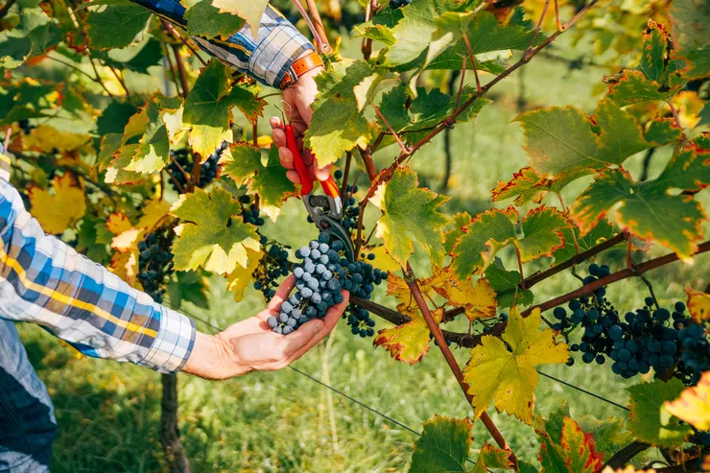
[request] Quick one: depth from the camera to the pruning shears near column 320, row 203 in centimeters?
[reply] 106.8
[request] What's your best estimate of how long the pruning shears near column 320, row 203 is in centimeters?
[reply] 19.5
